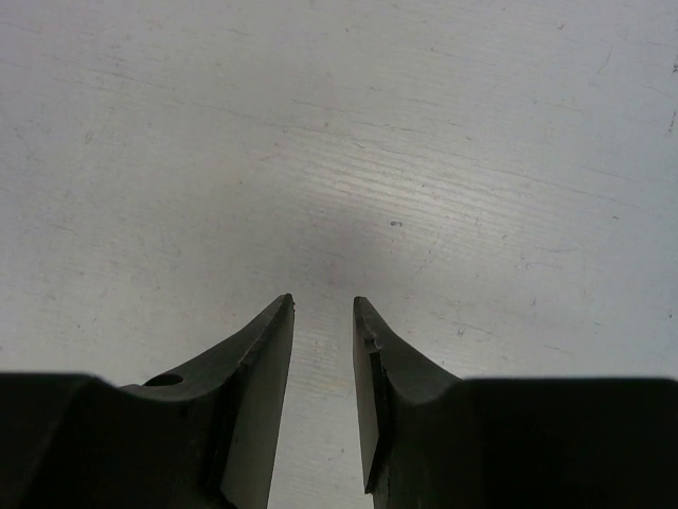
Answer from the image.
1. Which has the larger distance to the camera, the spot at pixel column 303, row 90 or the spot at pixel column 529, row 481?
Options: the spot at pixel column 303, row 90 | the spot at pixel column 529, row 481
the spot at pixel column 303, row 90
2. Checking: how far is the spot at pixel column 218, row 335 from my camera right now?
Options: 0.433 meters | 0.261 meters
0.261 meters
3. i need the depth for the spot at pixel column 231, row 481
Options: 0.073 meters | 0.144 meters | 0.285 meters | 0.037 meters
0.073 meters
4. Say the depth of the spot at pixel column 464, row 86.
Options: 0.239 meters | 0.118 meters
0.239 meters
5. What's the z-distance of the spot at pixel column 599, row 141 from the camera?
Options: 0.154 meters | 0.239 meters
0.239 meters
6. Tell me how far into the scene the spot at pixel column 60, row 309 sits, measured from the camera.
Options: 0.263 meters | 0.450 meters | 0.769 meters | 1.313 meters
0.263 meters
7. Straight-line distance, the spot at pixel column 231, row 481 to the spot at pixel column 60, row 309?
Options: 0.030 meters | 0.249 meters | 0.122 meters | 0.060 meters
0.249 meters
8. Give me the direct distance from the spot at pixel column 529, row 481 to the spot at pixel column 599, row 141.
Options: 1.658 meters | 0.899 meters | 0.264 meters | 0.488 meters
0.264 meters
